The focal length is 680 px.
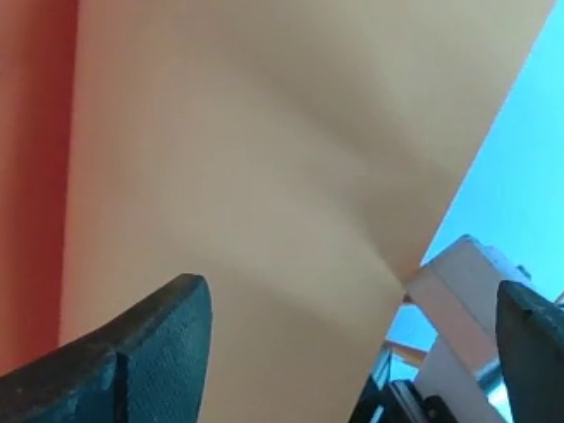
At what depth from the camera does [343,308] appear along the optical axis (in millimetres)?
197

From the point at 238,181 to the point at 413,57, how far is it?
0.187ft

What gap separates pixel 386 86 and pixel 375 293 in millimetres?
61

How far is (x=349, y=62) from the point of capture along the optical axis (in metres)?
0.17

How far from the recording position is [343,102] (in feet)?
0.57

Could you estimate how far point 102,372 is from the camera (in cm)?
9.3

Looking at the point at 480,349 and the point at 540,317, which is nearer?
the point at 540,317

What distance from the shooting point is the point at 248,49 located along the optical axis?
0.564 feet

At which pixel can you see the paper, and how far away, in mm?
(284, 52), 171 mm

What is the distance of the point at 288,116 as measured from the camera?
0.18 meters

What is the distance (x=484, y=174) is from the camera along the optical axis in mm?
749

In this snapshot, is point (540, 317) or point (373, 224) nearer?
point (540, 317)

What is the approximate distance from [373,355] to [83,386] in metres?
0.13

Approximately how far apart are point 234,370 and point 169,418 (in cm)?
8.3

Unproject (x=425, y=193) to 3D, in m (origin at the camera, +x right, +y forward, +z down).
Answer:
(0.040, 0.185, -0.005)

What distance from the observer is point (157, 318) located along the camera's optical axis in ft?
0.39

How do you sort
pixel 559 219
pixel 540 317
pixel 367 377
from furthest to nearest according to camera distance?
pixel 559 219 → pixel 367 377 → pixel 540 317

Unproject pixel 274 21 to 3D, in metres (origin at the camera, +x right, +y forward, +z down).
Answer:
(-0.002, 0.169, -0.048)
